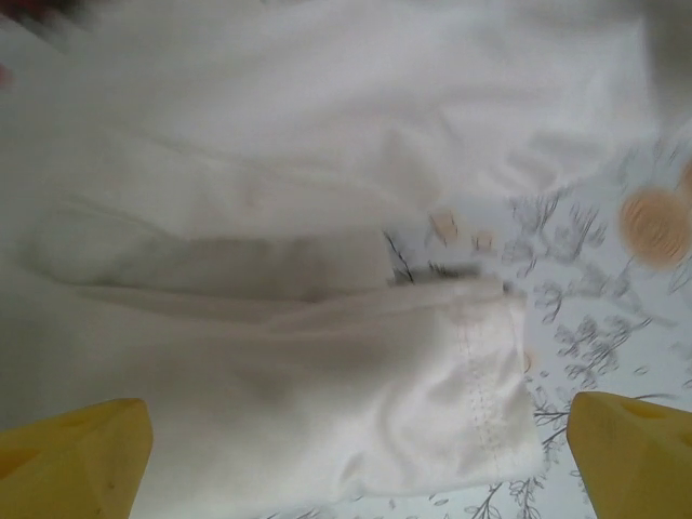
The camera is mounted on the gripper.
Operator: Determine the distance from the spot at <470, 378> to the spot at <230, 370>. (in centimeters)
Robot: 9.3cm
Operator: depth from camera for the spot at <220, 252>
(in centimeters)
Robot: 16.9cm
Operator: For this image, determine the depth of the spot at <470, 378>. (in centimeters)
Robot: 16.7cm
Operator: Check whether the spot at <467, 225> lies at a greater depth than the spot at <117, 349>. True or false?
Robot: true
Operator: Quick check: how far is the spot at <467, 225> from the spot at <659, 279>? (in centimeters)
Robot: 9.8cm
Operator: From this vantage point, how far off is the spot at <230, 370>? (in centimeters)
Robot: 15.7cm
Operator: Work out how far the spot at <659, 279> is from the camera's viewpoint. (in centimeters)
Robot: 19.7cm
